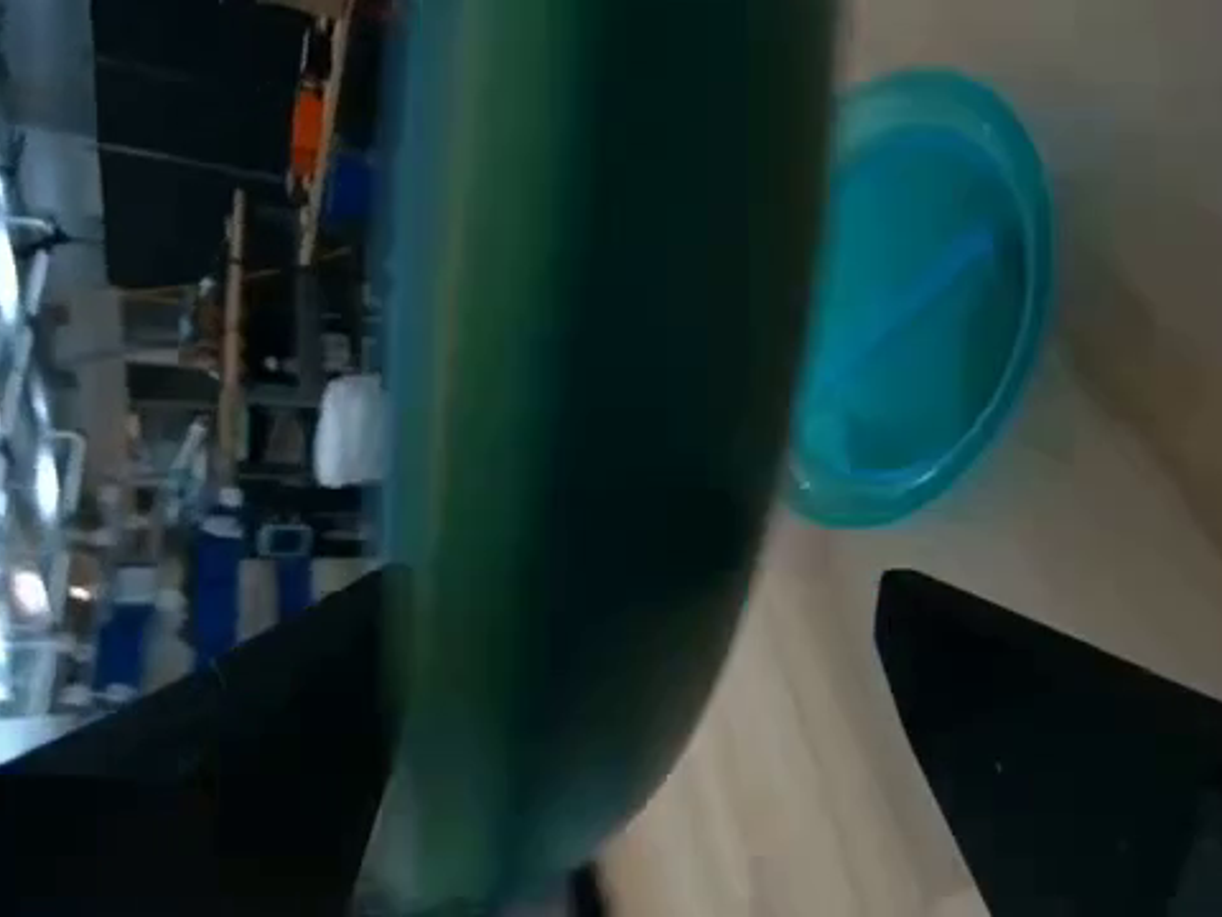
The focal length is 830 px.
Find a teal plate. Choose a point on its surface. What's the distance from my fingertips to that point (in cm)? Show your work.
Where the fingertips would meet: at (667, 610), depth: about 11.0 cm
Teal plate: at (922, 304), depth: about 27.3 cm
Ahead = object depth - fingertip depth = 27.3 - 11.0 = 16.3 cm
Right of the fingertips: about 10.0 cm
Down from the fingertips: about -7.3 cm
Total distance = sqrt(ahead^2 + right^2 + down^2) = sqrt(16.3^2 + 10.0^2 + (-7.3)^2) = 20.5 cm
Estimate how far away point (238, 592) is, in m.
3.09
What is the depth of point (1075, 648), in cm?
8.0
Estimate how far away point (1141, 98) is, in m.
0.21
